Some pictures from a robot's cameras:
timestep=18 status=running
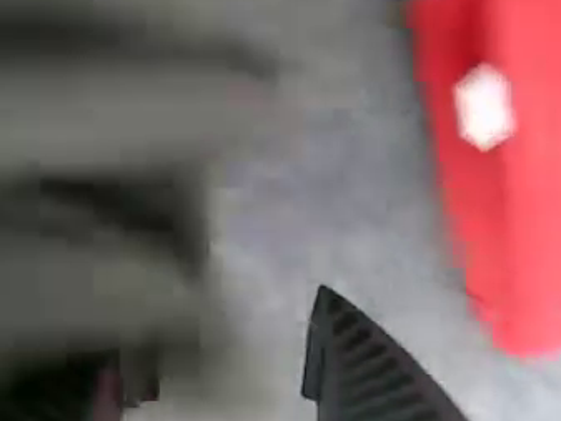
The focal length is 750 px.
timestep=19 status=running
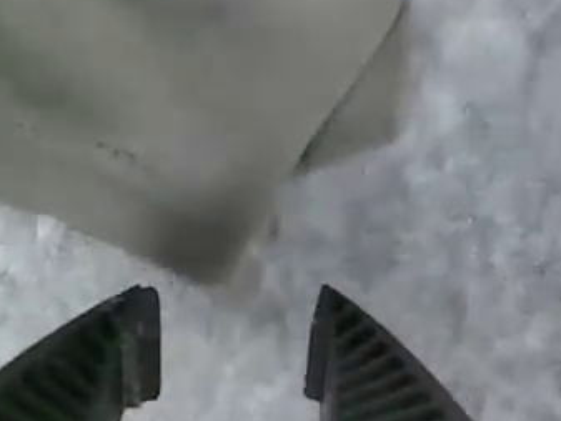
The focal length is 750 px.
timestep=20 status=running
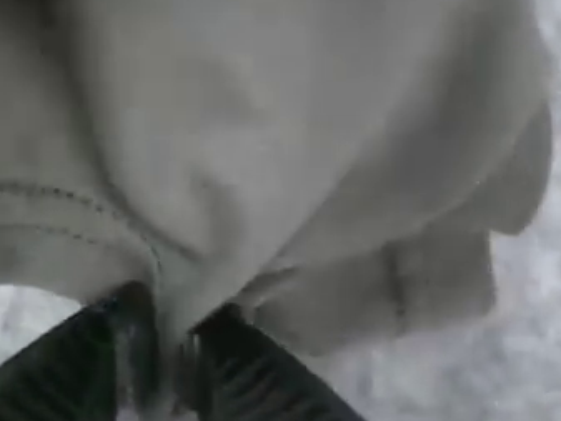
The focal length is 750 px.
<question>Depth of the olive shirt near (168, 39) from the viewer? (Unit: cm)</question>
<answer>10.9 centimetres</answer>
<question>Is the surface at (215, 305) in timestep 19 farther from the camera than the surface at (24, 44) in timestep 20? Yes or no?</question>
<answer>yes</answer>
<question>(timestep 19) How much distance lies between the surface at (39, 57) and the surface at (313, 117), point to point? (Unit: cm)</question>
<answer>4.1 centimetres</answer>
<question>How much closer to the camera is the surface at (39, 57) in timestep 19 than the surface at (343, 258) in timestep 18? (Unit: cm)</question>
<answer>12.7 centimetres</answer>
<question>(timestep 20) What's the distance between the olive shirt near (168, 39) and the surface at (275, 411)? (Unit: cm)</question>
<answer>5.5 centimetres</answer>
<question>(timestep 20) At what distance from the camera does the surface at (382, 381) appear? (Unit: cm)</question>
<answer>13.7 centimetres</answer>
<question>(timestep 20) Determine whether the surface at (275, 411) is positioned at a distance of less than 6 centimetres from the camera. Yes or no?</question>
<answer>no</answer>
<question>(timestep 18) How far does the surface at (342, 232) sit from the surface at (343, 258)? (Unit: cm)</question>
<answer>0.8 centimetres</answer>
